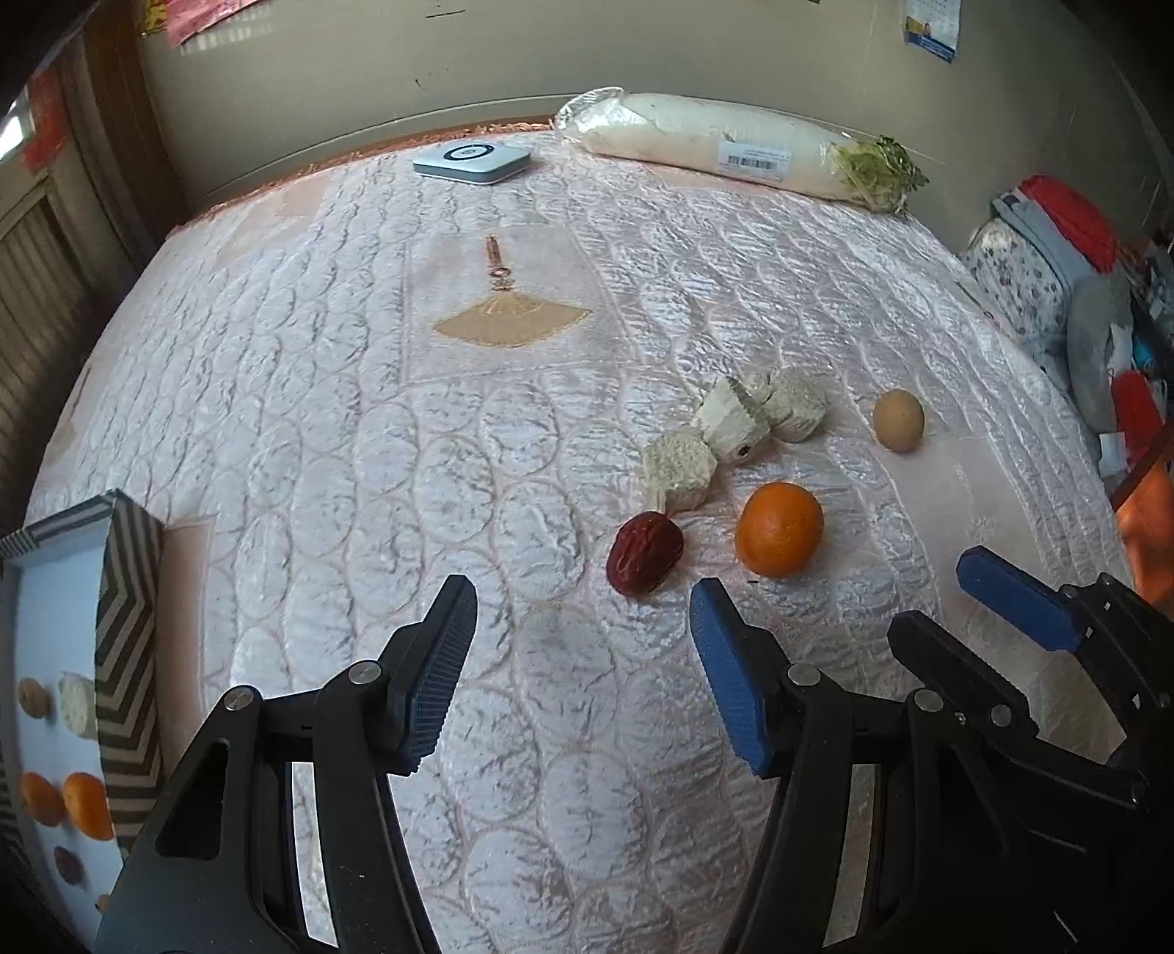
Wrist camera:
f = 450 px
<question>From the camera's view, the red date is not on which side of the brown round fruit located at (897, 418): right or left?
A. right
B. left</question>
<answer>A</answer>
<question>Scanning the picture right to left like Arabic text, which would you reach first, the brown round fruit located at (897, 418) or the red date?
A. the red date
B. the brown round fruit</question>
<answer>B</answer>
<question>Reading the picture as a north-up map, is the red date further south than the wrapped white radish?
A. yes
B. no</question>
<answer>A</answer>
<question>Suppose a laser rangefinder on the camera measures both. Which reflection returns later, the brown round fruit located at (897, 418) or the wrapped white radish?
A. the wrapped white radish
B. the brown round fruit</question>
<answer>A</answer>
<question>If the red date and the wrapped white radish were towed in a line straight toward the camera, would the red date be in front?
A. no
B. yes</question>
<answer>B</answer>
